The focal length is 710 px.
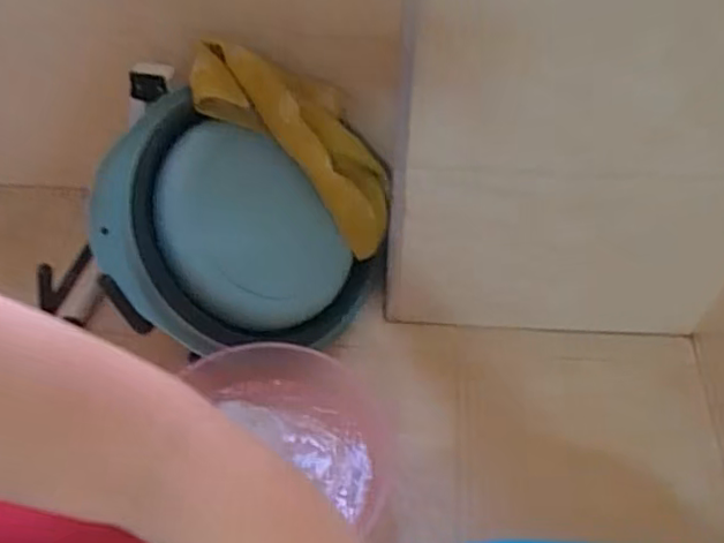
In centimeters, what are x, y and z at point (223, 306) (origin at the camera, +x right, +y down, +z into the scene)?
(-16.8, 4.3, 85.0)

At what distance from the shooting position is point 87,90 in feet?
3.38

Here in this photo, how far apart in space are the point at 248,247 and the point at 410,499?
14.43 inches

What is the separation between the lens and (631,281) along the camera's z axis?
91.2cm

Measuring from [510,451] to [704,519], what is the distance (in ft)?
0.78

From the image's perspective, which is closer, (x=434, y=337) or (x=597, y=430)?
(x=597, y=430)

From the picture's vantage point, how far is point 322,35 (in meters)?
0.92

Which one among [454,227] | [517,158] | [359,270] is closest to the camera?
[517,158]

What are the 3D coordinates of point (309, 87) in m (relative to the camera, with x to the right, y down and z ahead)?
(-0.066, -0.226, 0.894)

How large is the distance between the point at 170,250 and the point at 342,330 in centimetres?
26.1

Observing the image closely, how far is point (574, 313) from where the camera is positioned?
937 mm

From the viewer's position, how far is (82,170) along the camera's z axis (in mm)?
1119

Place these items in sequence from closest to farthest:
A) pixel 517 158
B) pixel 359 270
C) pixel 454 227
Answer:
pixel 517 158 → pixel 454 227 → pixel 359 270

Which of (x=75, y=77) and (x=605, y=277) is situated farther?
(x=75, y=77)

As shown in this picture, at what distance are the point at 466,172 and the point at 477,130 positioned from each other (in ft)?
0.15

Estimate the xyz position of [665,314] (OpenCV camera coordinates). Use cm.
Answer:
(39.4, 5.7, 93.7)

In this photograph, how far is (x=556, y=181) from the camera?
0.75m

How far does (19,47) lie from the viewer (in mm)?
983

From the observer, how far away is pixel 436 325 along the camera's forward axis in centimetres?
98.4

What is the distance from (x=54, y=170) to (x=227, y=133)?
16.17 inches

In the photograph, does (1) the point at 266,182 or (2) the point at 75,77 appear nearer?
(1) the point at 266,182

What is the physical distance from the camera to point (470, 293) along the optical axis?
912 mm

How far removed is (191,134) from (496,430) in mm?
510
